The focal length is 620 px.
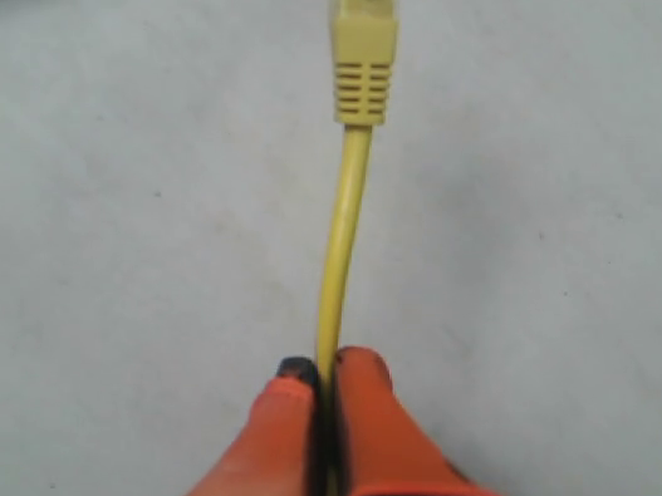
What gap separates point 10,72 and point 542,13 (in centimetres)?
14.5

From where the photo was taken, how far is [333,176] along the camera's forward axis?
6.75 inches

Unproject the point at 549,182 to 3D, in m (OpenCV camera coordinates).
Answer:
(0.063, -0.019, 0.181)

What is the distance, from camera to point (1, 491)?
166mm

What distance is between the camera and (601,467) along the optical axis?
19.0 cm

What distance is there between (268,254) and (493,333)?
6.9 cm

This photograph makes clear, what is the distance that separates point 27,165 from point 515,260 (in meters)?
0.14

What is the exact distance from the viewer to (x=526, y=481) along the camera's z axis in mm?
187

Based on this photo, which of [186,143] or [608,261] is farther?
[608,261]

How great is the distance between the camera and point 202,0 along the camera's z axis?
0.535 feet

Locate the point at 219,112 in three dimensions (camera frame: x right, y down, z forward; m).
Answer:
(-0.030, -0.037, 0.166)

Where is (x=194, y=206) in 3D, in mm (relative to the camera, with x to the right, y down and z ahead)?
(-37, -11, 167)

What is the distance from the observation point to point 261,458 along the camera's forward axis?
8.1cm

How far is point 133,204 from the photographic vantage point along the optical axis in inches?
6.48

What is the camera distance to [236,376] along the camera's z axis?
0.565 ft

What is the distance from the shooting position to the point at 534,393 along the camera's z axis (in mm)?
185

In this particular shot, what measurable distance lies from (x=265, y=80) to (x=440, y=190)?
0.06 metres

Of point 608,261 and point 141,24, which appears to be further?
point 608,261

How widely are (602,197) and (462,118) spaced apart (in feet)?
0.16

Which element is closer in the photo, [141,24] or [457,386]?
[141,24]

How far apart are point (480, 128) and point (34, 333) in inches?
5.27
